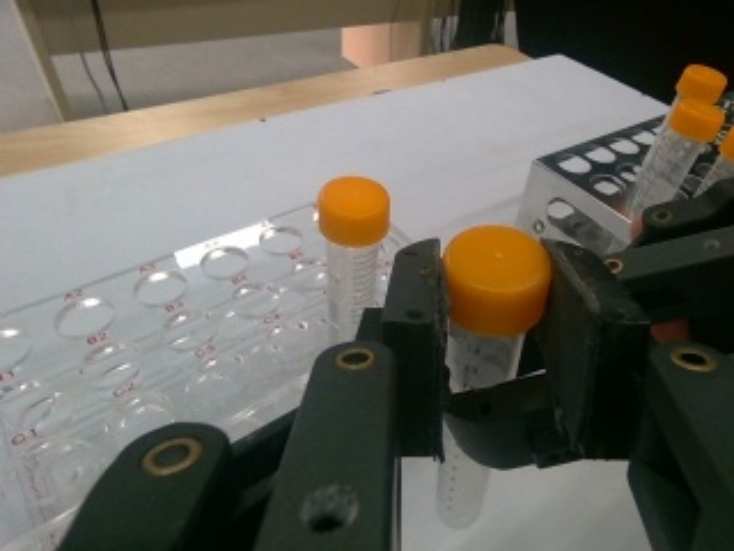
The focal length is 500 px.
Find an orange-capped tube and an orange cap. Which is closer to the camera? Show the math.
Orange-capped tube: pixel (354, 198), depth ≈ 14.4 cm
Orange cap: pixel (496, 258), depth ≈ 10.6 cm
Depths: 10.6 < 14.4
Closer: orange cap
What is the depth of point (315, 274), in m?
0.19
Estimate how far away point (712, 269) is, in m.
0.12
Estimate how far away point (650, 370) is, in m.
0.07
